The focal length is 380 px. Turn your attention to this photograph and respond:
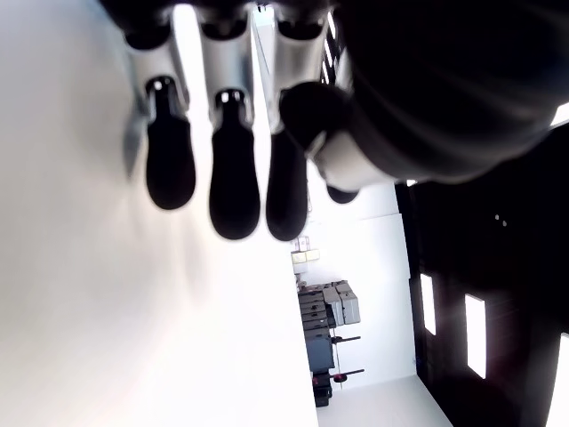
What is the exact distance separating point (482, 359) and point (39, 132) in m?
3.530

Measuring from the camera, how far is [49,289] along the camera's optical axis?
71 millimetres

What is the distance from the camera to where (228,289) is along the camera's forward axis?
0.221 meters

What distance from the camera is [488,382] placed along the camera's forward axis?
110.30 inches

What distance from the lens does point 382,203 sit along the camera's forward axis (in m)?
4.284

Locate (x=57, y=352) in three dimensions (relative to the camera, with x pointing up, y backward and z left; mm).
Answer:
(-32, -68, 52)

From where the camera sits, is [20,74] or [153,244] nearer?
[20,74]

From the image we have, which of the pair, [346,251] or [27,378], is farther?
[346,251]

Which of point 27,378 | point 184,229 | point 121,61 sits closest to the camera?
point 27,378

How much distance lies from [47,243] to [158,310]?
0.200 ft

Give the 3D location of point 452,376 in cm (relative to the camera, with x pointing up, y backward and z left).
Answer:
(-183.5, -354.3, -193.6)

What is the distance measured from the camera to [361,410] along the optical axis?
395.4cm

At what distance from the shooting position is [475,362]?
9.412 feet

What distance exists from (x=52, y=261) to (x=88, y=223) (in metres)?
0.020

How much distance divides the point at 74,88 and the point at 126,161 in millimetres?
35

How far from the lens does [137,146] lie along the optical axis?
12.5cm

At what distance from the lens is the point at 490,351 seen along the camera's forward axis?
9.323 ft

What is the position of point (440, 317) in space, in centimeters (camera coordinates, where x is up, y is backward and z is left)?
(-117.6, -387.7, -182.3)

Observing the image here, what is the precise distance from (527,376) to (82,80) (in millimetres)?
3261

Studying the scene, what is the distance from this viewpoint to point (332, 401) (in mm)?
4196

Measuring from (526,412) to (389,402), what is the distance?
2.102m

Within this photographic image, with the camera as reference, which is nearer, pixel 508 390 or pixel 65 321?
pixel 65 321

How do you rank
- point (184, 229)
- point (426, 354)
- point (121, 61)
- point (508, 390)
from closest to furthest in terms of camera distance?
point (121, 61) < point (184, 229) < point (508, 390) < point (426, 354)
